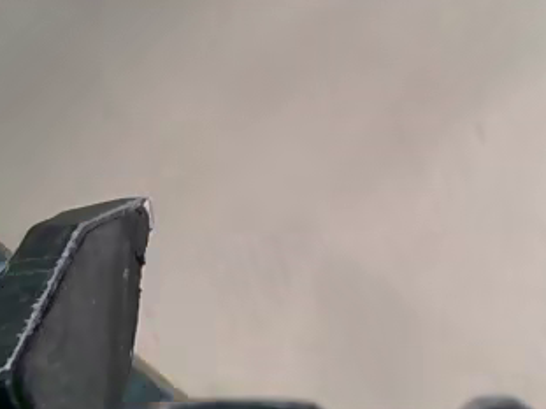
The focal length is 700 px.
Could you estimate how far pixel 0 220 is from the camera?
18.4 centimetres

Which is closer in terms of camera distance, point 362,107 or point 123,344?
point 123,344

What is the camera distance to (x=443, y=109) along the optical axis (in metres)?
0.177

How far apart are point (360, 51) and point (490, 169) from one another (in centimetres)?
4.6

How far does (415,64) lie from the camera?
0.180 metres

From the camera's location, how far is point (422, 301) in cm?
16.5

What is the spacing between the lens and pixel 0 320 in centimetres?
6.6

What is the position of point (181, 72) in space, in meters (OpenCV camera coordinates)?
(-0.024, -0.035, 0.186)

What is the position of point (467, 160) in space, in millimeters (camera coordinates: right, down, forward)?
(49, -11, 173)

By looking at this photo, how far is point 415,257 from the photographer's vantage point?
16.8 cm

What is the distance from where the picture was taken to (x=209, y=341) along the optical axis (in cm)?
17.0

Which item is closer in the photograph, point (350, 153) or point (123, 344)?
point (123, 344)

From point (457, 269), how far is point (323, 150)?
1.75 inches

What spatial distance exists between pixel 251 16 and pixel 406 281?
8.1cm

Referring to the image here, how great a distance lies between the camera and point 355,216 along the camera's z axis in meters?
0.173

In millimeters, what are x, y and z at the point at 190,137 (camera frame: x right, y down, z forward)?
(-21, -17, 182)

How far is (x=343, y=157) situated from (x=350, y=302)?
37mm

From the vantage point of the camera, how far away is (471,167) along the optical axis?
17.2 centimetres

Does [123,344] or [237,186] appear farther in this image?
[237,186]

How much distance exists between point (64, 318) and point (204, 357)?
102 mm
